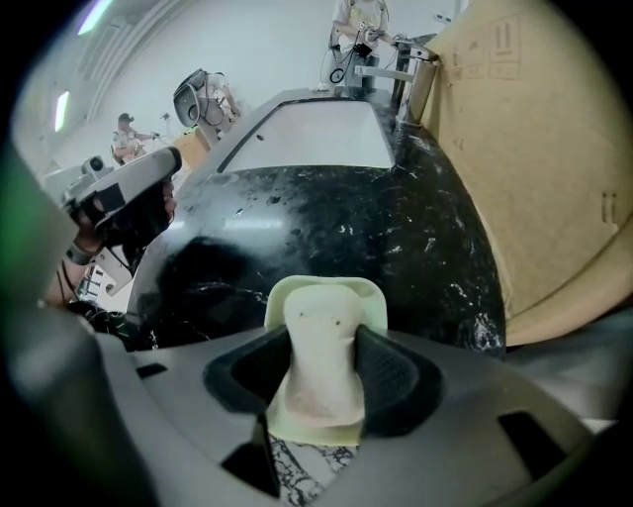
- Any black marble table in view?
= Yes.
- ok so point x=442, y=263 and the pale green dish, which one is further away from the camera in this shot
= point x=442, y=263
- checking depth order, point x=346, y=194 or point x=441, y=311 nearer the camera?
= point x=441, y=311
